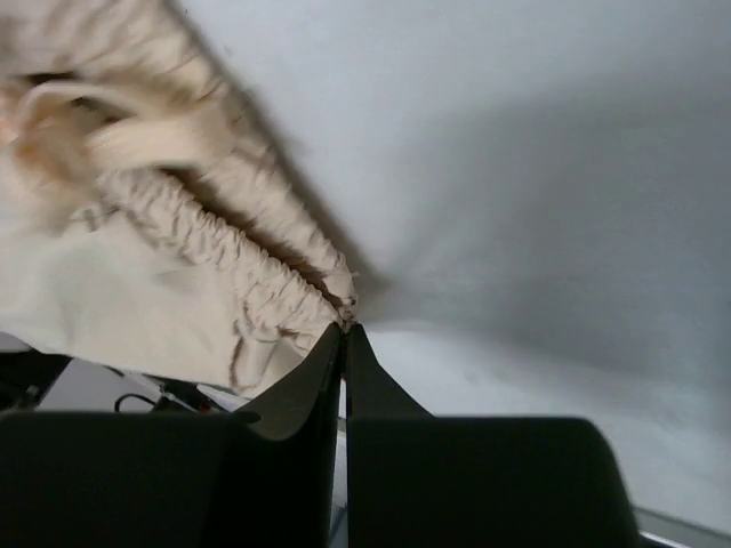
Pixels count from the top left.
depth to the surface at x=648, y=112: 7.0 cm.
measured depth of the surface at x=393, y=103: 9.2 cm.
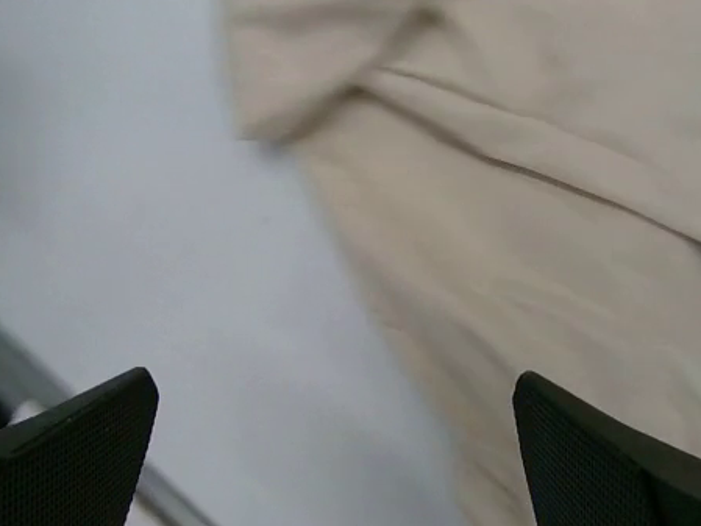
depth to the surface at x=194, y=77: 41.8 cm.
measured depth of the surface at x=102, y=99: 44.1 cm.
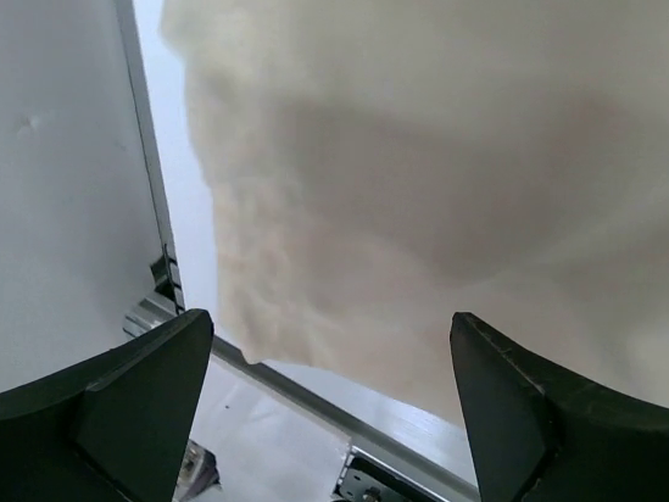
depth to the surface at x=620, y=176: 14.7 cm.
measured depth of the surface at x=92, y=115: 29.6 cm.
